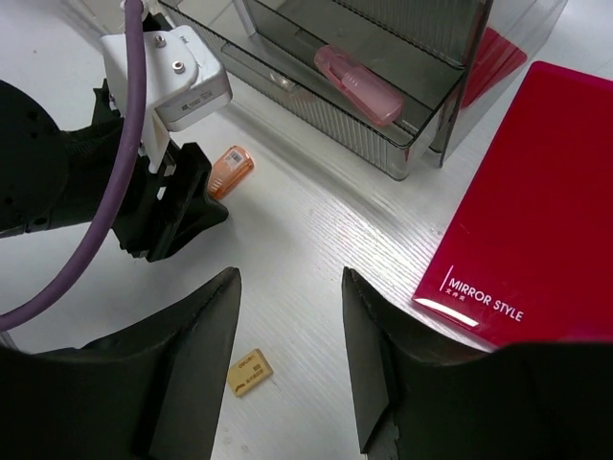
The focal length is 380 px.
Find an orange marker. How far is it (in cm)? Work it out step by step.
Pixel: (235, 163)
Edges: (216, 161), (238, 183)
Size in the image = √((238 − 216)² + (183 − 161)²) = 31 px
Real size ≈ 2.8 cm
Distance = focal length × real size / size in the image = 380 × 2.8 / 31 = 34.3 cm
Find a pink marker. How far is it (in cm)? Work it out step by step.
Pixel: (371, 95)
Edges: (345, 96), (369, 71)
Size in the image = √((369 − 345)² + (96 − 71)²) = 35 px
Real size ≈ 2.5 cm
Distance = focal length × real size / size in the image = 380 × 2.5 / 35 = 27.1 cm
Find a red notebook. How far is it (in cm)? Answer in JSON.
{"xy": [520, 272], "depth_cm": 27.1}
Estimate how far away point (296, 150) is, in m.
0.35
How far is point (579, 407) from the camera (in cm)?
3.1
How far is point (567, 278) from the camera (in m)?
0.27
